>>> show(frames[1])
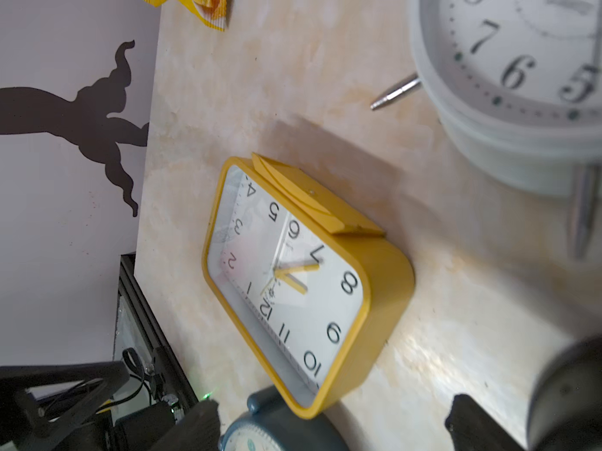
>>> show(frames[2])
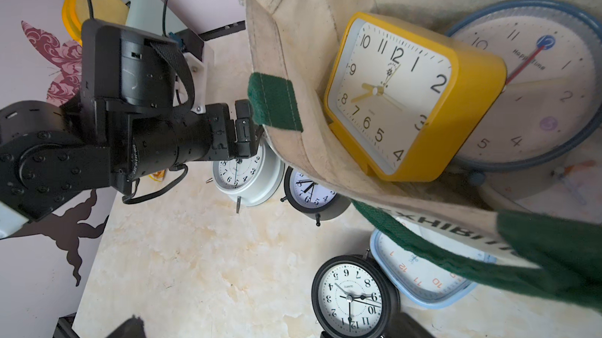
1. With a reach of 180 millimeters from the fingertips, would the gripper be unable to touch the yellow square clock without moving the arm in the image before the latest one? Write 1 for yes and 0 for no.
0
